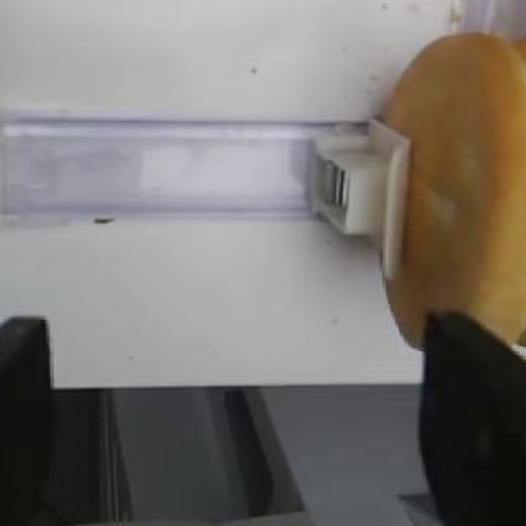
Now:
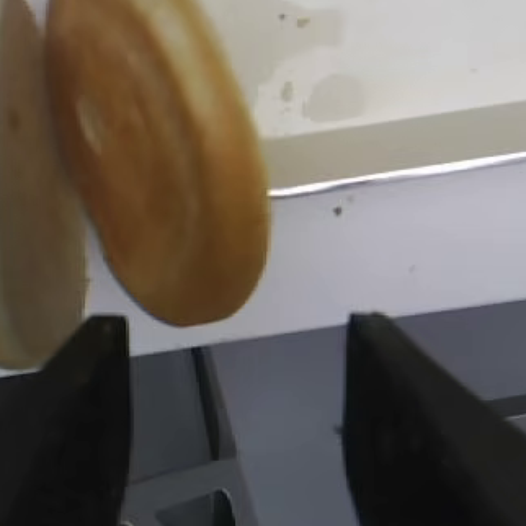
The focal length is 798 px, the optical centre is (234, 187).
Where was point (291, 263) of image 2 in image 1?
out of view
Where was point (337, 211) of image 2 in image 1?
out of view
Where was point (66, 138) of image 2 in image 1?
hidden
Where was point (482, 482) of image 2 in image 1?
on the gripper
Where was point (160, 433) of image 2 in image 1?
[183, 487]
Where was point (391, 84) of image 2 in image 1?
out of view
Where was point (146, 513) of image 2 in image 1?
out of view
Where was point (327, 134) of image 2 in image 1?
out of view
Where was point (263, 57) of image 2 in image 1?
out of view
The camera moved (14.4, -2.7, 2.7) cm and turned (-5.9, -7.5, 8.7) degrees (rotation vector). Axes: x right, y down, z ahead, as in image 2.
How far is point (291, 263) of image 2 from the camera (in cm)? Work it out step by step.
Same point in image 1: out of view, so can't triangulate
Depth by eye ≈ 26.6 cm
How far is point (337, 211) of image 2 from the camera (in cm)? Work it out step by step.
Same point in image 1: out of view, so can't triangulate
Depth by eye ≈ 26.1 cm
